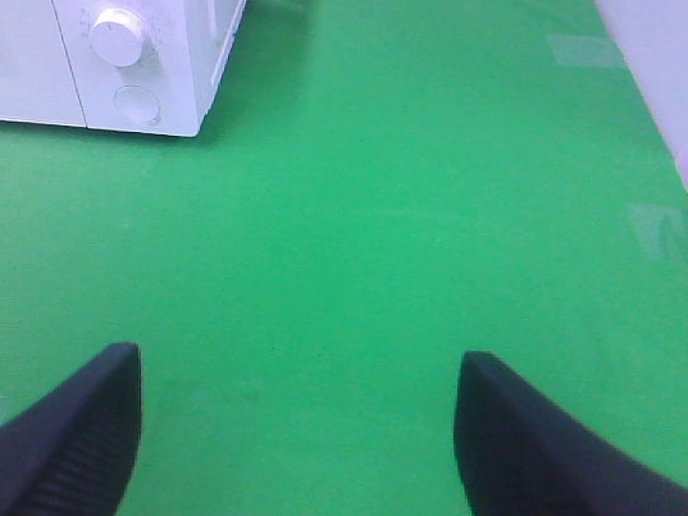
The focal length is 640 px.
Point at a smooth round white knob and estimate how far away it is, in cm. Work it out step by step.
Pixel: (118, 37)
Endpoints: (106, 62), (131, 12)
Size in pixels = √((131 − 106)² + (62 − 12)²) = 56 px
True size ≈ 3.9 cm
Distance = focal length × true size ÷ size in pixels = 640 × 3.9 ÷ 56 = 44.6 cm
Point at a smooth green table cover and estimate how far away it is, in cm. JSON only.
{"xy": [409, 187], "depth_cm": 51.2}
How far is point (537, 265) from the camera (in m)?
0.460
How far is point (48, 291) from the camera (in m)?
0.434
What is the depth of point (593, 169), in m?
0.534
